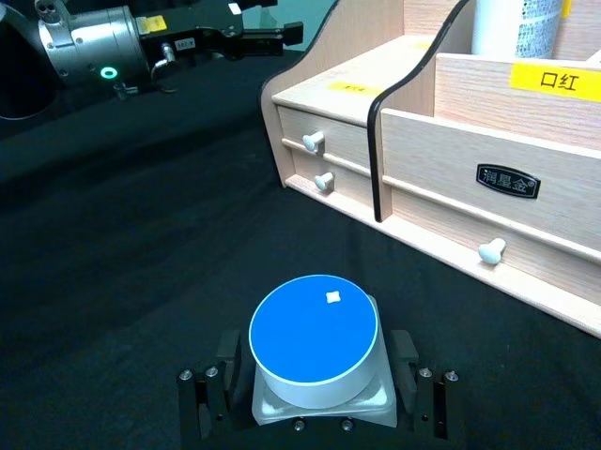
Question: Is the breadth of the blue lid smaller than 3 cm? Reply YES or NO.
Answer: NO

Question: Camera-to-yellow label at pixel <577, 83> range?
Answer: 18.5 cm

